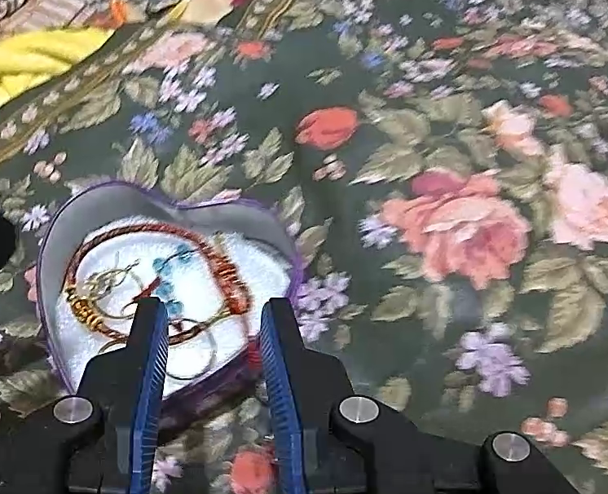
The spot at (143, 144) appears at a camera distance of 25 cm.
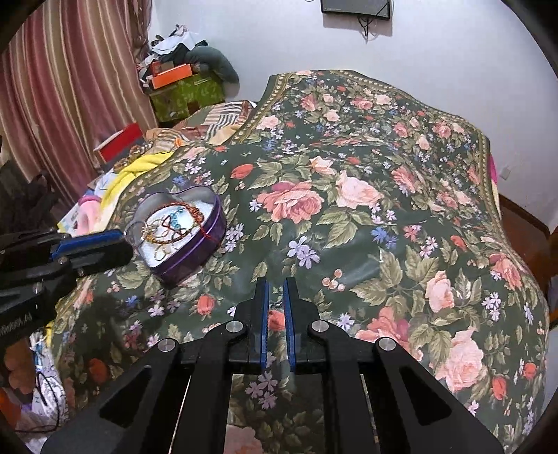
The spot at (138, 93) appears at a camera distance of 119 cm.
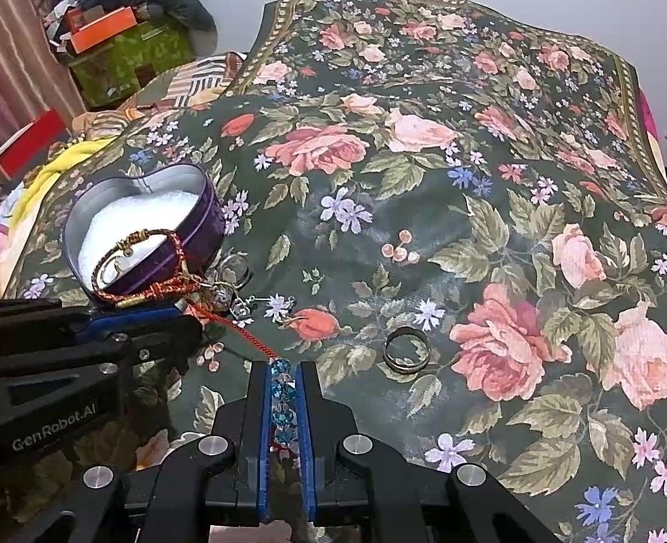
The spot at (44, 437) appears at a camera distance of 7 cm.
